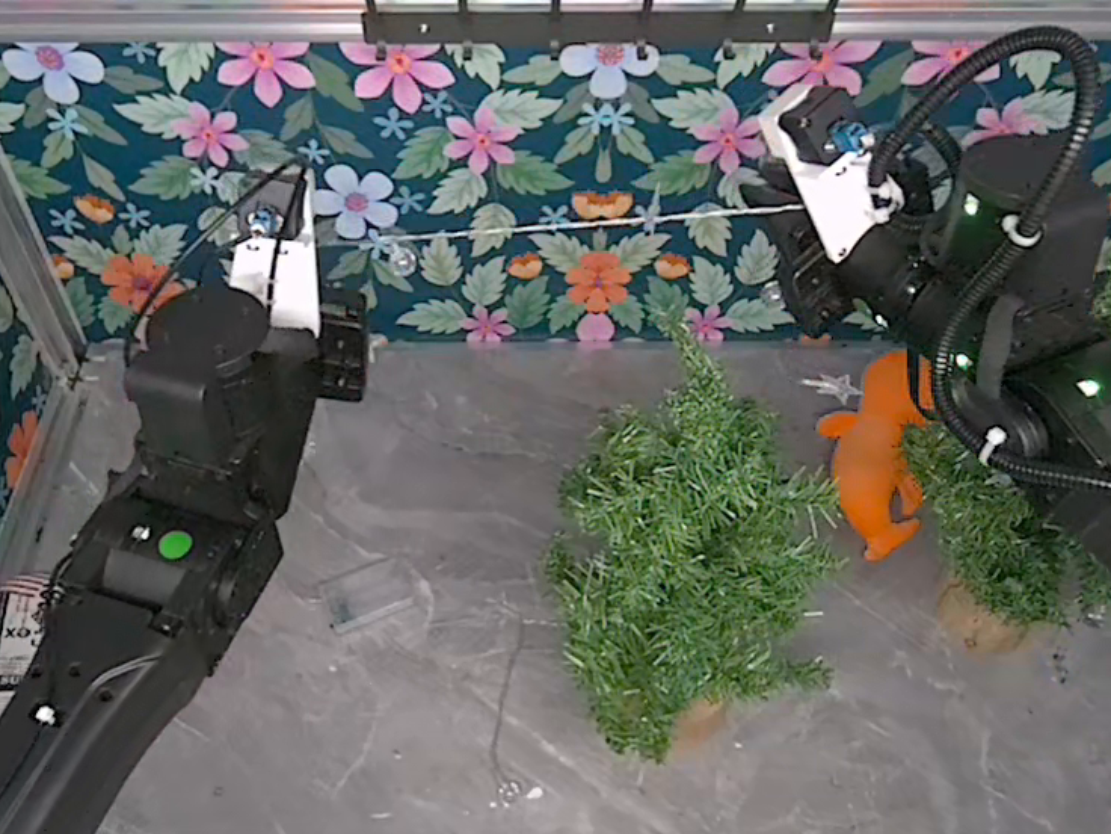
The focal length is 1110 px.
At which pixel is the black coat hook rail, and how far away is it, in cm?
(376, 32), 93.6 cm
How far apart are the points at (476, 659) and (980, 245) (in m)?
0.607
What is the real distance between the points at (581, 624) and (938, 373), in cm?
29.7
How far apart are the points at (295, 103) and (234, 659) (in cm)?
51.4
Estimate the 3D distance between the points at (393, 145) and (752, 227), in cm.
37.7
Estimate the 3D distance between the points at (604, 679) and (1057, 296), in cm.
40.0
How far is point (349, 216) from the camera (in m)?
1.130
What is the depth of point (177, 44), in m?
0.978
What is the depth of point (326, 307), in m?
0.624
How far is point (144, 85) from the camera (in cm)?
101.5
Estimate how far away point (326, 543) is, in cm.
107.3
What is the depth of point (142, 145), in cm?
105.2
